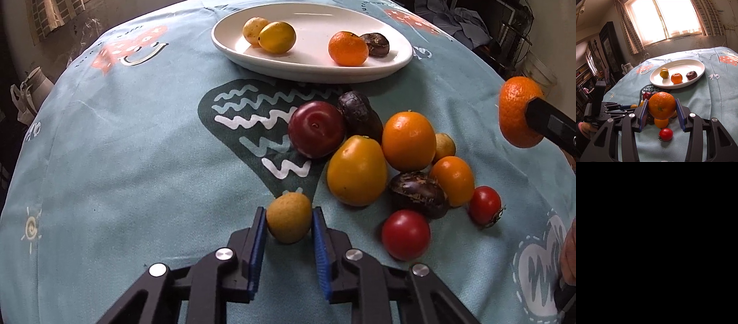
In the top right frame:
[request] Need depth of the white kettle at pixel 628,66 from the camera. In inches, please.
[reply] 44.3
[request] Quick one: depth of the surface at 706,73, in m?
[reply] 0.258
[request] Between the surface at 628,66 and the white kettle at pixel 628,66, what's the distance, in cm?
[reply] 0.7
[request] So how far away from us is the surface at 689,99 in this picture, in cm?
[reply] 20.2
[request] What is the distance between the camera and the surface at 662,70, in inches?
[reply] 14.7
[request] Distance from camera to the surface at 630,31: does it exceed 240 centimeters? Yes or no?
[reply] No.
